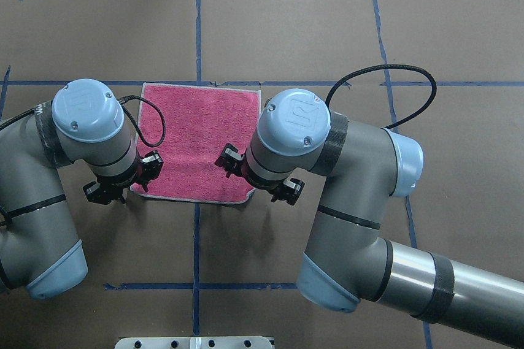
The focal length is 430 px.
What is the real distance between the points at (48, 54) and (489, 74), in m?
0.938
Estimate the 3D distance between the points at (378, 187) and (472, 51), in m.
0.628
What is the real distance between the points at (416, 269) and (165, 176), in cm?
46.8
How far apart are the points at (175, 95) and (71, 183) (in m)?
0.269
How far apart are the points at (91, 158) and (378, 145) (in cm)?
35.6
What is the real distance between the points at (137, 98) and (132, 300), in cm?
38.9
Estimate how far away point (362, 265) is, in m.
0.484
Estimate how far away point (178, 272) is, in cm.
76.6
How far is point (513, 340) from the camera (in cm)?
46.8
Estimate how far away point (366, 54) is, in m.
0.930
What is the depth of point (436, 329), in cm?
73.2
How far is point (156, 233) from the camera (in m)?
0.789
